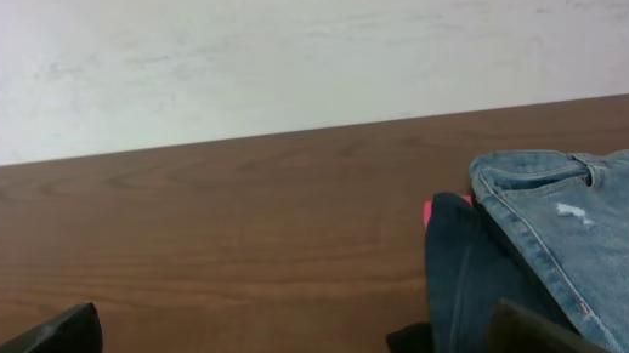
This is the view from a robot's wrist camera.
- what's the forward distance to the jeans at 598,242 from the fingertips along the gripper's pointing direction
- Approx. 14.9 centimeters.
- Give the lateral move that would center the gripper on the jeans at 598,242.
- About 20.1 centimeters right, I think.
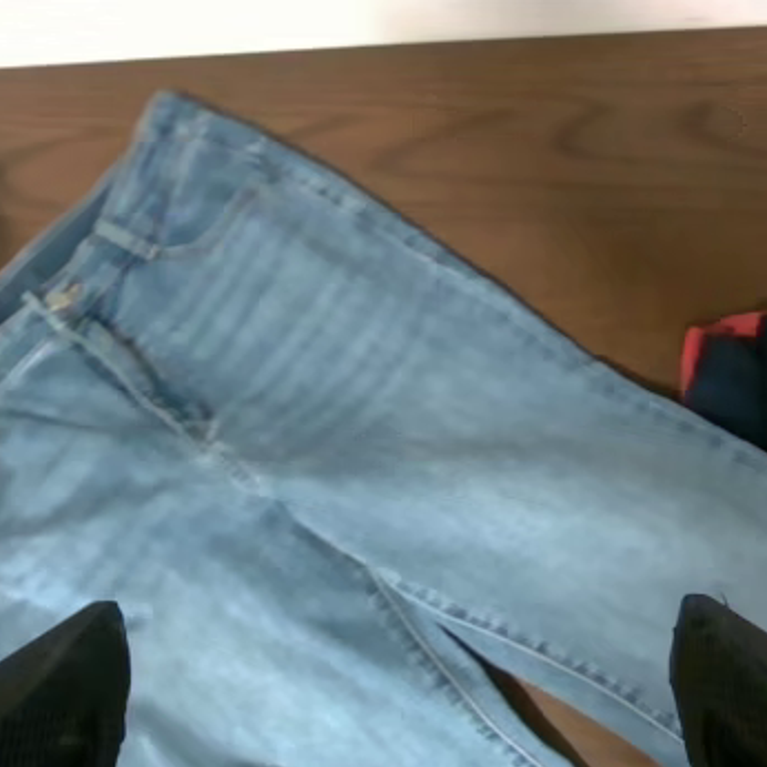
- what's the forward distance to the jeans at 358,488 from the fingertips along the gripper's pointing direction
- Approx. 31.1 centimeters.
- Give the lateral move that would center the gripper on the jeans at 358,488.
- About 2.5 centimeters left, I think.
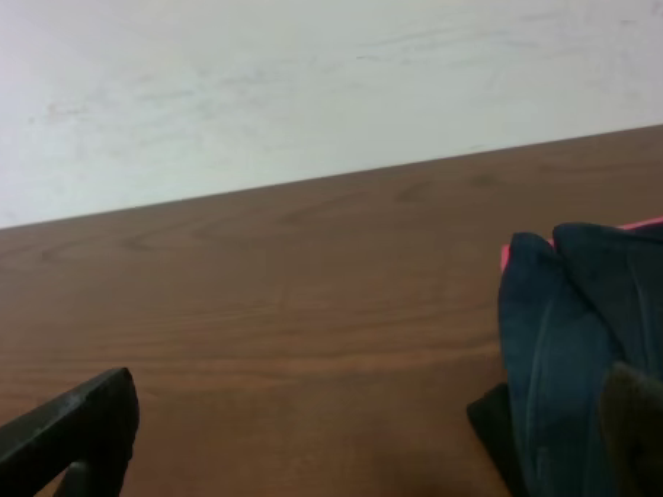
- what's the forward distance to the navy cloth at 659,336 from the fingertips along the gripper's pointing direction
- Approx. 14.7 centimeters.
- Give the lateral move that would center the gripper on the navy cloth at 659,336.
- About 16.7 centimeters right, I think.
